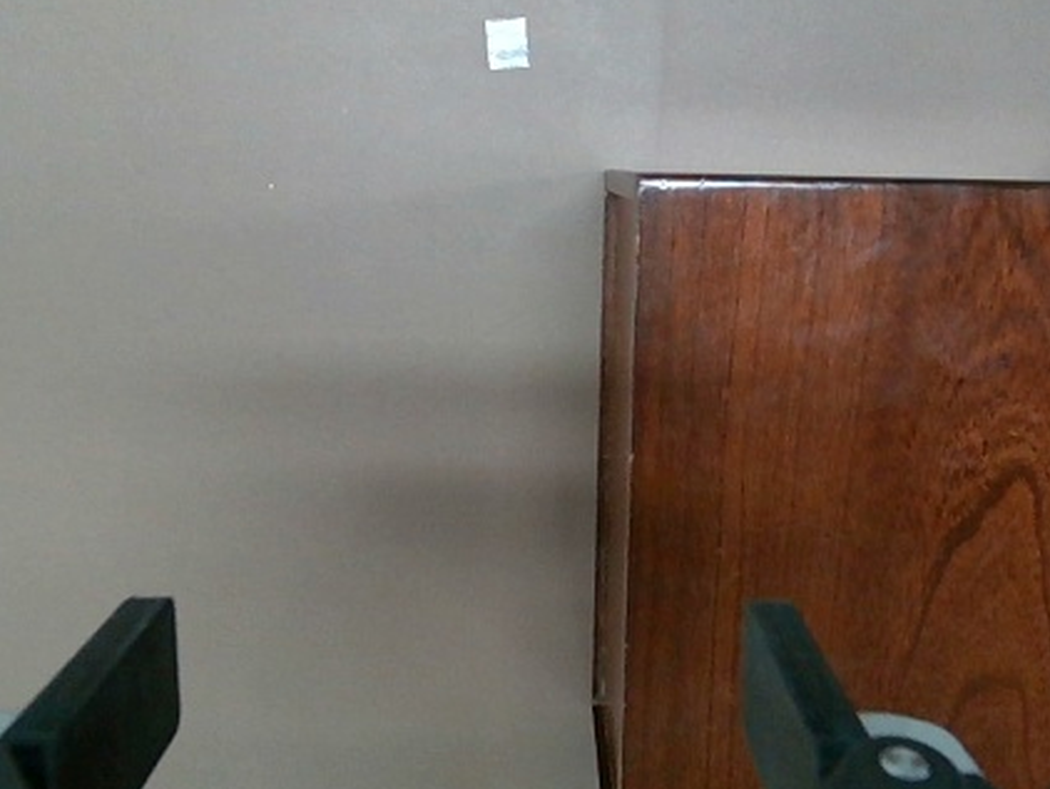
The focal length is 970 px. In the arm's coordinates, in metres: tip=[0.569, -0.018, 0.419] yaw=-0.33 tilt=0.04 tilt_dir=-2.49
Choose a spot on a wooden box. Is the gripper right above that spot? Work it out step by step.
Wooden box: at (949, 416)
Going straight down, the gripper lands at: (522, 278)
Error right in the picture ≈ 0.172 m
Error up in the picture ≈ -0.028 m
Picture right, in the arm's axes = (cos(yaw), sin(yaw)) = (cos(-0.33), sin(-0.33)) = (0.946, -0.324)
Picture up, in the arm's axes = (-sin(yaw), cos(yaw)) = (0.324, 0.946)
Move = error right × picture right + error up × picture up = 0.172 × (0.946, -0.324) + (-0.028) × (0.324, 0.946) = (0.154, -0.082) m
Target = tip + move = (0.569, -0.018) + (0.154, -0.082) = (0.723, -0.100) m
Distance to move = √(0.154² + (-0.082)²) = 0.174 m
Lined up (within 0.02 m)? 0.174 ≥ 0.02, so no
